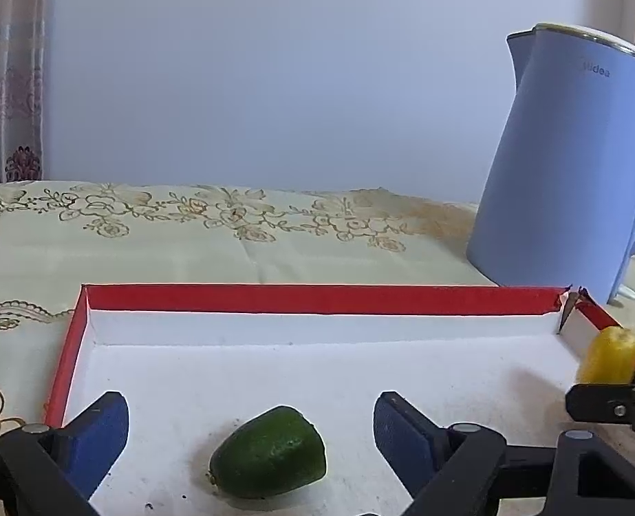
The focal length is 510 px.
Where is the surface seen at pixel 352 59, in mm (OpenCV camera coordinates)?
(77, -393, 972)

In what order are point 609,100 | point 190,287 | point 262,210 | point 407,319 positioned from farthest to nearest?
point 262,210
point 609,100
point 407,319
point 190,287

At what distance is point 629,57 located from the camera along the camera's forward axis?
13.31 inches

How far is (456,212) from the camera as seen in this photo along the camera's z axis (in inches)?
23.36

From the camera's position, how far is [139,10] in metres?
0.976

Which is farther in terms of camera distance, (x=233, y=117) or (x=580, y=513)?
(x=233, y=117)

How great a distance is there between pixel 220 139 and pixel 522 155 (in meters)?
0.788

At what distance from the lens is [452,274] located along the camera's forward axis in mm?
431

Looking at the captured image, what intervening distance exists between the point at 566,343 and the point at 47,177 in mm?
1189

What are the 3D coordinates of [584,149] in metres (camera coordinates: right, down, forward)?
(0.218, -0.088, 0.371)

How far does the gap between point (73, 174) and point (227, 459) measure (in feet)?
3.733

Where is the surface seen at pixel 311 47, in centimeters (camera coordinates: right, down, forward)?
(-0.3, -42.1, 97.3)

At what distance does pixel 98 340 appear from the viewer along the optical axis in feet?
0.818

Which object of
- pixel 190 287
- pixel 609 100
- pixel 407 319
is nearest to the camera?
pixel 190 287

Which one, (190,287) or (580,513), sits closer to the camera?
(580,513)

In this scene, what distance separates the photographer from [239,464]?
171 mm

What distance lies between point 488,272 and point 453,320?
14.9 centimetres

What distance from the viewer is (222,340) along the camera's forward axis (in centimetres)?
26.9

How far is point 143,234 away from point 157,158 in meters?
0.776

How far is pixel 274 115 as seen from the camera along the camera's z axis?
1043mm

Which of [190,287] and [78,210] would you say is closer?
[190,287]

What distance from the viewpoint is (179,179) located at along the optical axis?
1.116 meters

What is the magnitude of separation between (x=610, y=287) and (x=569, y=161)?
5.14 inches
